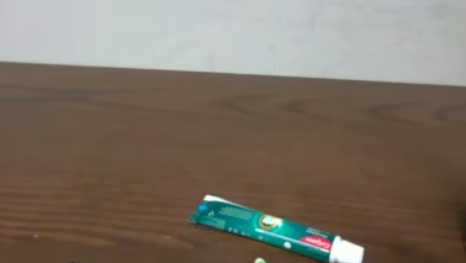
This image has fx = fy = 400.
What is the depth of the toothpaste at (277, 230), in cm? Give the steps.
Real size ≈ 14.0 cm
Edge pixels: (199, 207), (361, 256)
Size in pixels = √((361 − 199)² + (256 − 207)²) = 169 px
Distance = focal length × real size / size in pixels = 400 × 14.0 / 169 = 33.1 cm
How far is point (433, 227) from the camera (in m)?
0.357
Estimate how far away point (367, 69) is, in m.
0.618
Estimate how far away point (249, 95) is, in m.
0.552
